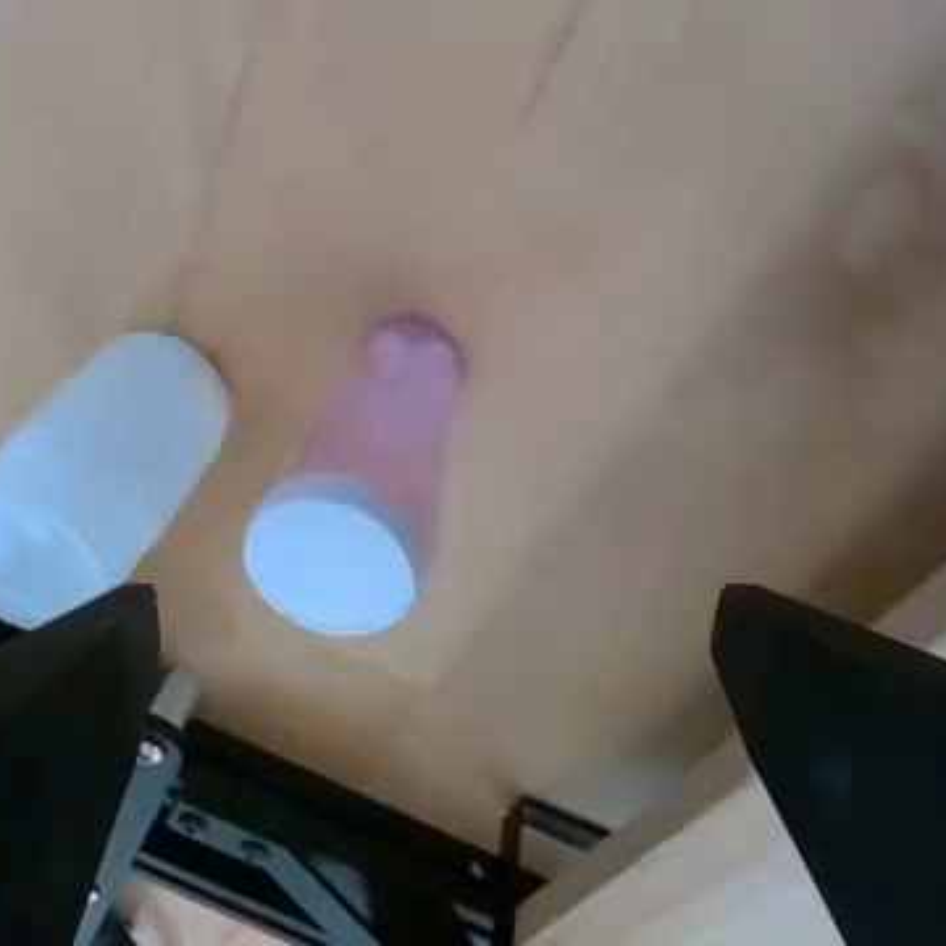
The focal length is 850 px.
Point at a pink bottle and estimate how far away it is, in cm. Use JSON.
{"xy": [361, 495], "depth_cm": 12.0}
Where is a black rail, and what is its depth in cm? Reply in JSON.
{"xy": [324, 787], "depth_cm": 26.8}
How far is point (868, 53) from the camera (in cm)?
12.1
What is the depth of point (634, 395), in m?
0.163
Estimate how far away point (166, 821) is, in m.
0.258
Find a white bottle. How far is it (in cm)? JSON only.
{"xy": [88, 495], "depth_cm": 14.6}
